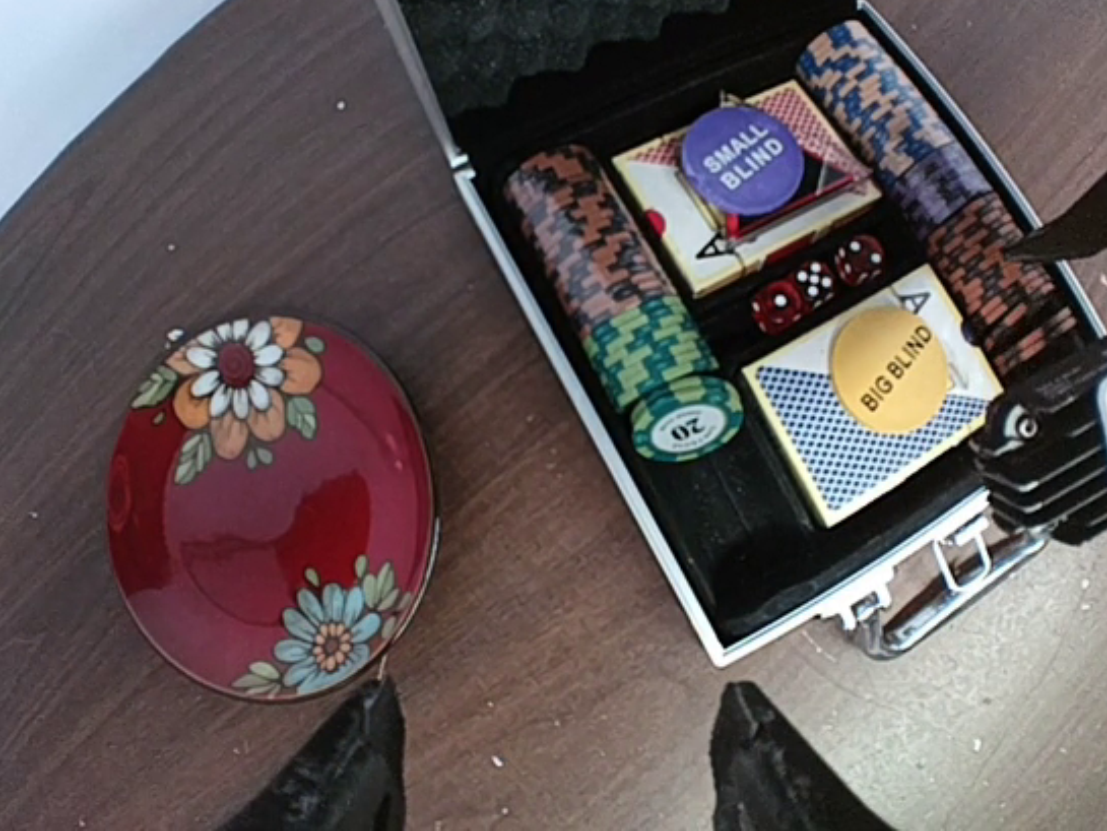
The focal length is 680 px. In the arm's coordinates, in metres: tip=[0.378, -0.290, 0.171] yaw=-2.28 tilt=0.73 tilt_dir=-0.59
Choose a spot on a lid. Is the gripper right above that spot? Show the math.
Lid: at (273, 525)
Going straight down, the gripper lands at: (599, 627)
Gap right in the image ≈ -0.130 m
Gap up in the image ≈ 0.036 m
Image right, in the arm's axes = (cos(yaw), sin(yaw)) = (cos(-2.28), sin(-2.28)) = (-0.651, -0.759)
Image up, in the arm's axes = (-sin(yaw), cos(yaw)) = (0.759, -0.651)
Move = gap right · image right + gap up · image up = -0.130 · (-0.651, -0.759) + 0.036 · (0.759, -0.651) = (0.112, 0.075) m
Goal = tip + move = (0.378, -0.290) + (0.112, 0.075) = (0.490, -0.215) m
Length of the move = √(0.112² + 0.075²) = 0.135 m
Lined up (within 0.02 m)? 0.135 ≥ 0.02, so no
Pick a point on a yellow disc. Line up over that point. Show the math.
Yellow disc: at (890, 374)
Going straight down, the gripper lands at: (599, 627)
Gap right in the image ≈ 0.107 m
Gap up in the image ≈ 0.085 m
Image right, in the arm's axes = (cos(yaw), sin(yaw)) = (cos(-2.28), sin(-2.28)) = (-0.651, -0.759)
Image up, in the arm's axes = (-sin(yaw), cos(yaw)) = (0.759, -0.651)
Move = gap right · image right + gap up · image up = 0.107 · (-0.651, -0.759) + 0.085 · (0.759, -0.651) = (-0.005, -0.137) m
Goal = tip + move = (0.378, -0.290) + (-0.005, -0.137) = (0.373, -0.427) m
Length of the move = √((-0.005)² + (-0.137)²) = 0.137 m
Lined up before moving (within 0.02 m)? 0.137 ≥ 0.02, so no
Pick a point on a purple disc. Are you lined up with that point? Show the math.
Purple disc: at (742, 159)
Going straight down, the gripper lands at: (599, 627)
Gap right in the image ≈ 0.059 m
Gap up in the image ≈ 0.166 m
Image right, in the arm's axes = (cos(yaw), sin(yaw)) = (cos(-2.28), sin(-2.28)) = (-0.651, -0.759)
Image up, in the arm's axes = (-sin(yaw), cos(yaw)) = (0.759, -0.651)
Move = gap right · image right + gap up · image up = 0.059 · (-0.651, -0.759) + 0.166 · (0.759, -0.651) = (0.088, -0.153) m
Goal = tip + move = (0.378, -0.290) + (0.088, -0.153) = (0.466, -0.443) m
Length of the move = √(0.088² + (-0.153)²) = 0.177 m
Lined up (within 0.02 m)? 0.177 ≥ 0.02, so no
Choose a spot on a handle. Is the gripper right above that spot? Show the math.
Handle: at (959, 586)
Going straight down, the gripper lands at: (599, 627)
Gap right in the image ≈ 0.140 m
Gap up in the image ≈ 0.007 m
Image right, in the arm's axes = (cos(yaw), sin(yaw)) = (cos(-2.28), sin(-2.28)) = (-0.651, -0.759)
Image up, in the arm's axes = (-sin(yaw), cos(yaw)) = (0.759, -0.651)
Move = gap right · image right + gap up · image up = 0.140 · (-0.651, -0.759) + 0.007 · (0.759, -0.651) = (-0.086, -0.111) m
Goal = tip + move = (0.378, -0.290) + (-0.086, -0.111) = (0.292, -0.401) m
Length of the move = √((-0.086)² + (-0.111)²) = 0.140 m
Lined up (within 0.02 m)? 0.140 ≥ 0.02, so no
